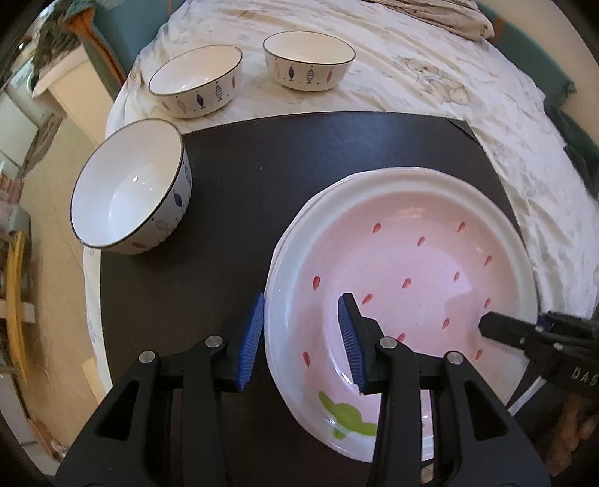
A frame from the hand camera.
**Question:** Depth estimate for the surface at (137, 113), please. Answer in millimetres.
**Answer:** 213mm

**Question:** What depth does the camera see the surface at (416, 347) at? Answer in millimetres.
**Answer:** 134mm

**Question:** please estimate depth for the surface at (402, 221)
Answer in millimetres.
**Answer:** 152mm

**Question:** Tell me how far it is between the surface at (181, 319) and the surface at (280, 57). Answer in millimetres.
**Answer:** 266mm

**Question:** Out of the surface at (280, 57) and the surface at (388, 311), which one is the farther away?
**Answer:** The surface at (280, 57)

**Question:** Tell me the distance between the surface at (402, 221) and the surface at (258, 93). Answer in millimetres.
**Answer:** 221mm

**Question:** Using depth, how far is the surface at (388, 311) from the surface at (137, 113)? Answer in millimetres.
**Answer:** 359mm

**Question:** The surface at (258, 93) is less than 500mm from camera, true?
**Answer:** Yes

